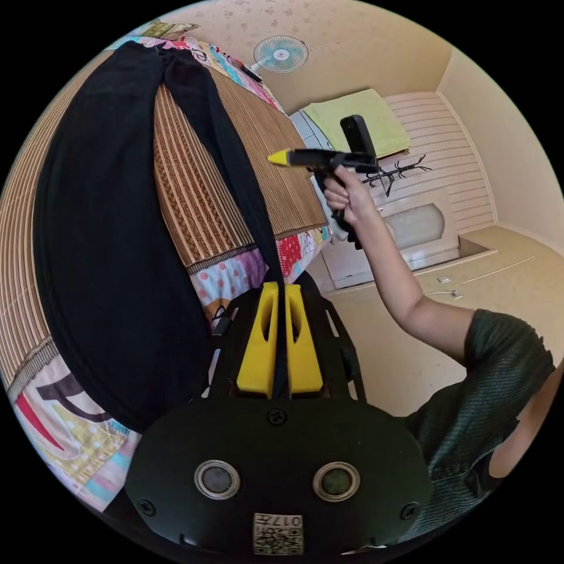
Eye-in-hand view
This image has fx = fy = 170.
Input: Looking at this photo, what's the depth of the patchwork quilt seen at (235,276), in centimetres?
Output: 28.0 cm.
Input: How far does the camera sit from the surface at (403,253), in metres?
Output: 2.208 m.
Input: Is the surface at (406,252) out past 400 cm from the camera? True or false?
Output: False.
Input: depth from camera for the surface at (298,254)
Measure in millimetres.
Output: 527 mm.
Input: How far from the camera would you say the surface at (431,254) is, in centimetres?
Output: 201.6 cm.
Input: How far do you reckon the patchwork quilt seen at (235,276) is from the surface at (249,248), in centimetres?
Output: 6.8 cm.
